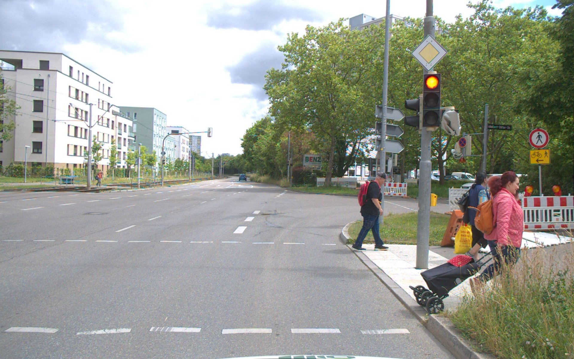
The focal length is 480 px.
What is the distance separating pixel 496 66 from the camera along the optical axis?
31.2 metres

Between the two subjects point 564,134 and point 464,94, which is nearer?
point 564,134

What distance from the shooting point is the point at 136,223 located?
14535 millimetres

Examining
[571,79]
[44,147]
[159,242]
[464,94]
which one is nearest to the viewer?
[159,242]

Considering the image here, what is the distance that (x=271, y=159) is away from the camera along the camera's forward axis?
74274 mm

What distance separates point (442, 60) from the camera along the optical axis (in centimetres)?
778

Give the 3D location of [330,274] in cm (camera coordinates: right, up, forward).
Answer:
(61, -148, 768)

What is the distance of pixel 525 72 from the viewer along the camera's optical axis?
62.0ft

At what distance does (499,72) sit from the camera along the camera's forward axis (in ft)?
102

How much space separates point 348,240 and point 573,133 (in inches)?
539

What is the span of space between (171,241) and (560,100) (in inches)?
509

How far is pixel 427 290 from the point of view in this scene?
219 inches

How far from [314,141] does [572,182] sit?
1274 inches

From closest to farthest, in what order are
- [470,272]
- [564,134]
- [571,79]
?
[470,272]
[571,79]
[564,134]

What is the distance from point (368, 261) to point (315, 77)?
1397 inches

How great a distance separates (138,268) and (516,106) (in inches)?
569

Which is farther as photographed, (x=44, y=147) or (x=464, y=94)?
(x=44, y=147)

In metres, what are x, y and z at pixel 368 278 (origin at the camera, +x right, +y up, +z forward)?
(1.17, -1.47, 7.36)

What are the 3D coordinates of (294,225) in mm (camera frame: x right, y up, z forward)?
(92, -1404, 14651)

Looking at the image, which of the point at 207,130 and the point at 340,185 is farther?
the point at 207,130

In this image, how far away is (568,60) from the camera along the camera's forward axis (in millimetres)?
16196

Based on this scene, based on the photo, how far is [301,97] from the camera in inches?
1690

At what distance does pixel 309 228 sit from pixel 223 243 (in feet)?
12.2
